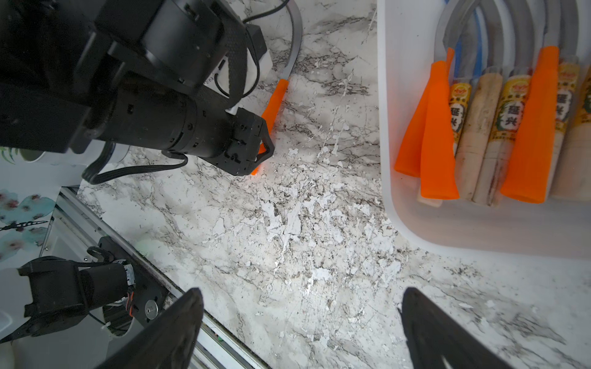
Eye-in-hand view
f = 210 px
Going straight from the surface at (52, 101) to the surface at (481, 31) covers 15 in.
From the lens, the surface at (293, 219) is about 12 in away.
The surface at (488, 309) has a depth from the camera of 9 in.
The camera depth at the surface at (191, 206) is 14 in.
Straight-line distance, the surface at (293, 219) to the surface at (191, 206): 8 in.
The camera depth at the surface at (378, 249) is 10 in.
From where the picture was taken, the surface at (52, 101) is about 4 in away.
The range from the camera to the surface at (348, 72) is 11 in.
